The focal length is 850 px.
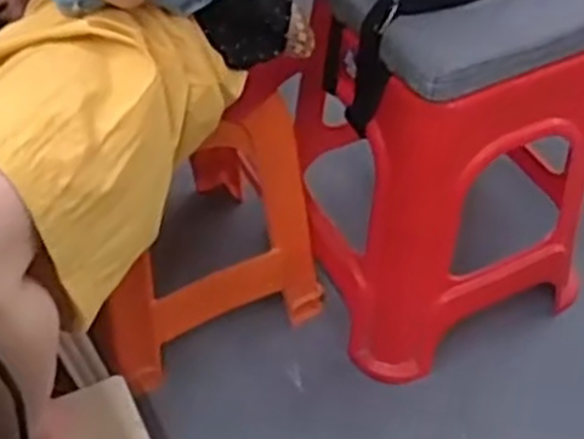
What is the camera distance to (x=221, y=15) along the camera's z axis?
0.81m

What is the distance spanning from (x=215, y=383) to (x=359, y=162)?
1.380 ft

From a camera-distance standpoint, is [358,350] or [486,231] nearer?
[358,350]

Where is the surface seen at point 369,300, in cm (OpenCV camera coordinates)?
(10.6, 11.2, 116.0)

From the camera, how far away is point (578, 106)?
104.2cm

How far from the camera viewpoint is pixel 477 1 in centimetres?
97.9

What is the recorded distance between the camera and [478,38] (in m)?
0.95

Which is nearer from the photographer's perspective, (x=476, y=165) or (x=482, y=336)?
(x=476, y=165)

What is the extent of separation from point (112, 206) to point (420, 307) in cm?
55.6

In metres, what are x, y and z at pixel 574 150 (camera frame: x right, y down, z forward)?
(0.362, -0.088, 1.094)

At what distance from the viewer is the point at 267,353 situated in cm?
124.4

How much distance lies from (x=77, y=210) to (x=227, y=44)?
0.25 metres

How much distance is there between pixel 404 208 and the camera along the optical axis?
3.480 feet

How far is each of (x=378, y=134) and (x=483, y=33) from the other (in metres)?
0.17

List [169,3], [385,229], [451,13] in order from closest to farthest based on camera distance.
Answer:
[169,3], [451,13], [385,229]

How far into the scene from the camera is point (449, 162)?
3.324 ft

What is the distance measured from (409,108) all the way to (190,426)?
52.8cm

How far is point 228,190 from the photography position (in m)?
1.51

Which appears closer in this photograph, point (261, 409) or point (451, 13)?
point (451, 13)

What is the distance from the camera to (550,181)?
52.29 inches

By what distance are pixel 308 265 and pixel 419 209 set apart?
0.743 ft

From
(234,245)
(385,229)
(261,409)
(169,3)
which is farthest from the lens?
(234,245)

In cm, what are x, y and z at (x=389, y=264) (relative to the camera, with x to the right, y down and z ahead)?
(12.8, 5.9, 111.6)
